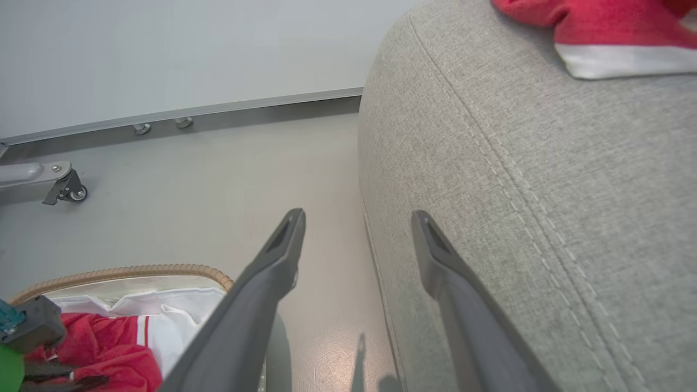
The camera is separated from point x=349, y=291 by 410 millimetres.
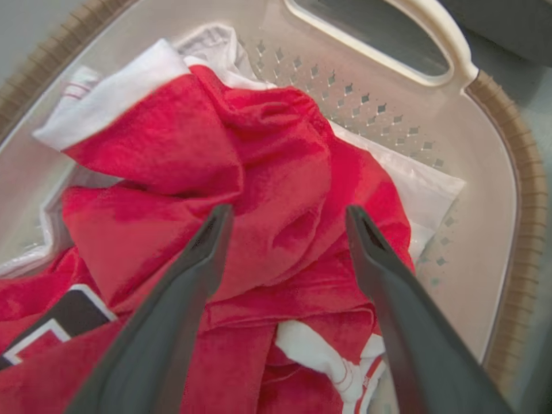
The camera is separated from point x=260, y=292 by 135 millimetres.
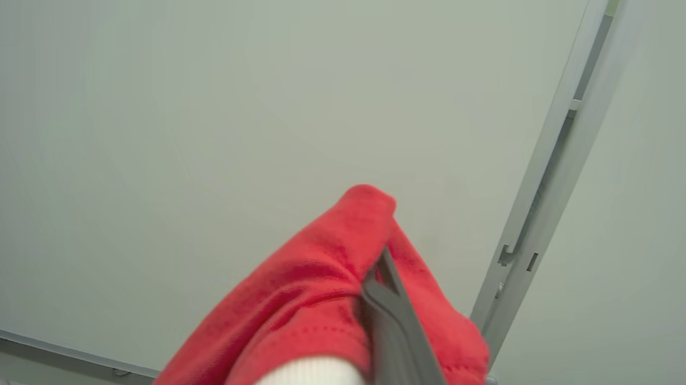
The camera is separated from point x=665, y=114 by 544 millimetres.
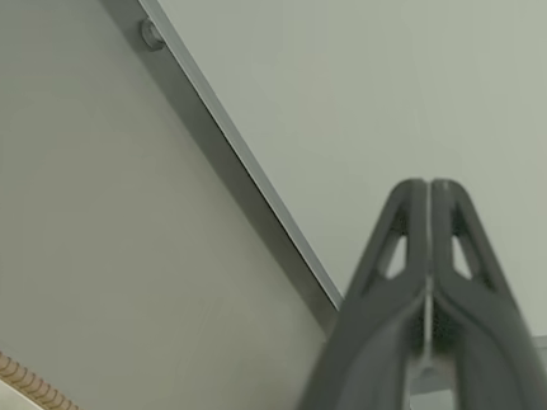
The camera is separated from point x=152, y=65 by 774 millimetres.
